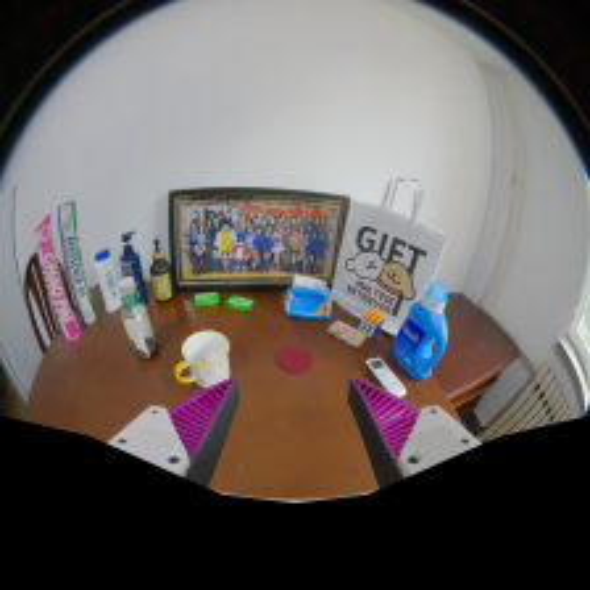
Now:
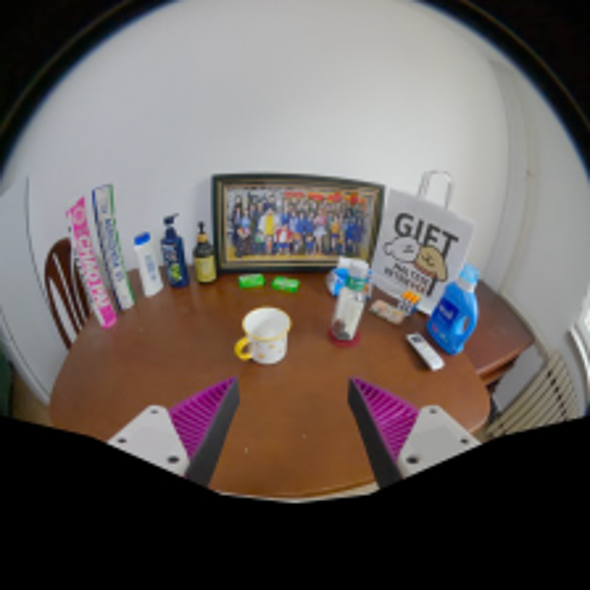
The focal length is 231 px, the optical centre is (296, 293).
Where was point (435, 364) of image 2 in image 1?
[397, 392]
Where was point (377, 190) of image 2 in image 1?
[342, 203]
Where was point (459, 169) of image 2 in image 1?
[436, 178]
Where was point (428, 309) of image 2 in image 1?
[393, 330]
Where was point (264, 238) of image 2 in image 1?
[220, 255]
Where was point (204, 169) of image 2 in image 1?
[162, 185]
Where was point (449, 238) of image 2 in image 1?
[415, 252]
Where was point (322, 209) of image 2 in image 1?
[281, 224]
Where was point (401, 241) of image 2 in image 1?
[364, 256]
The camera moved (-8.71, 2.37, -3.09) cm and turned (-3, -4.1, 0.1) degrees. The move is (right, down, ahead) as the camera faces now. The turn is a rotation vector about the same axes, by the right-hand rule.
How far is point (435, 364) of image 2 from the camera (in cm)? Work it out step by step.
Match in image 1: (397, 392)
Lens distortion: too large to triangulate
Depth by eye: about 47.4 cm
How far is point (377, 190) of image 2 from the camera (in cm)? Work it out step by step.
Match in image 1: (342, 203)
Lens distortion: too large to triangulate
Depth by eye: about 74.0 cm
